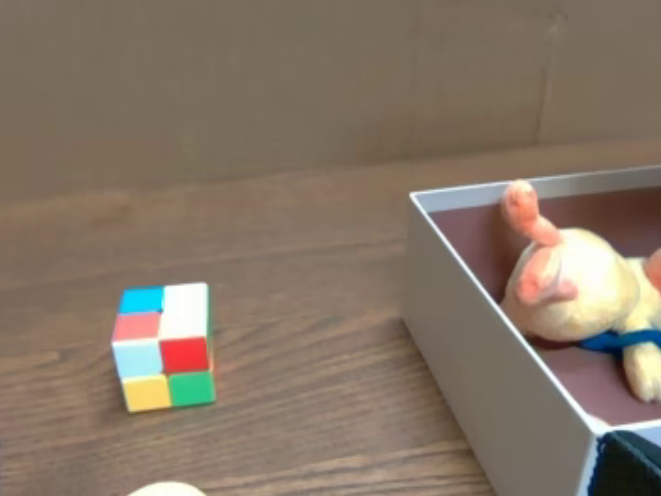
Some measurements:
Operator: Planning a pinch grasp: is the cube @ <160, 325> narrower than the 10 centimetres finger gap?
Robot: yep
